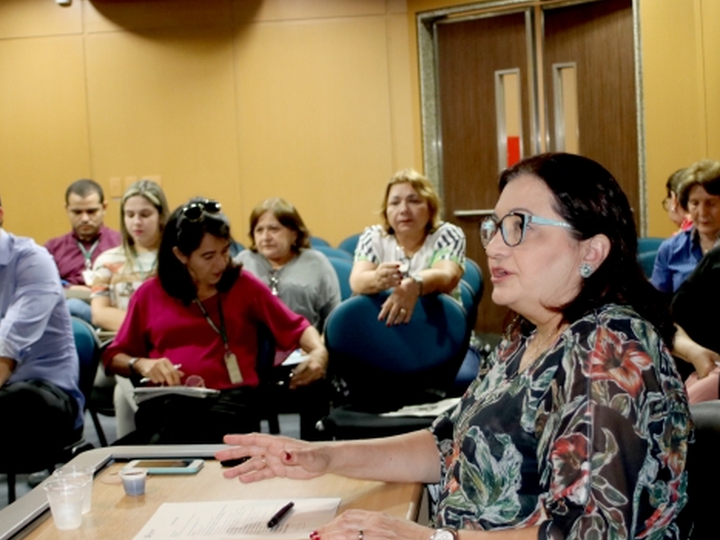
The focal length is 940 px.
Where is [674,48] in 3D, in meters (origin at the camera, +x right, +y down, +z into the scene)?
(2.00, -1.41, 5.96)

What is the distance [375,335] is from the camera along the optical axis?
3612 mm

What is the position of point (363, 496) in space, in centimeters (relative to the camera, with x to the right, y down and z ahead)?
(1, 40, 166)

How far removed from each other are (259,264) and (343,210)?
2.76m

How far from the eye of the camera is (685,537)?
1.36 meters

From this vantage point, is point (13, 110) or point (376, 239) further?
point (13, 110)

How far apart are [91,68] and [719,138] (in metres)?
4.77

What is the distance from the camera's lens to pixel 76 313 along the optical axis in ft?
16.1

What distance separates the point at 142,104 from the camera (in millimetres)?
7502

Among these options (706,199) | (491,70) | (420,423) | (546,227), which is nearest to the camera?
(546,227)

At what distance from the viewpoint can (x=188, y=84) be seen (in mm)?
7429

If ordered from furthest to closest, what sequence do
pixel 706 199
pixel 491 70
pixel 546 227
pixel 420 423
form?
pixel 491 70 > pixel 706 199 > pixel 420 423 > pixel 546 227

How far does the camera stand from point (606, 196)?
1.46 m

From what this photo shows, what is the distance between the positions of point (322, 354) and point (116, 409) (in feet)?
3.41

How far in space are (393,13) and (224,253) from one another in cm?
418

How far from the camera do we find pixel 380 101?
7182mm

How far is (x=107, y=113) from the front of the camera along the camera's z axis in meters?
7.56

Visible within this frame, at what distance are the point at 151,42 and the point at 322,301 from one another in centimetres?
386

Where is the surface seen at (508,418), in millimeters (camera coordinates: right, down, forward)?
(225, 226, 1421)

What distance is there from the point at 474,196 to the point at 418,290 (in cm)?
341

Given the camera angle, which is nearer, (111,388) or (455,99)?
(111,388)

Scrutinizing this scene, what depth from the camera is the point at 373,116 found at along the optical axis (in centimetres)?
720
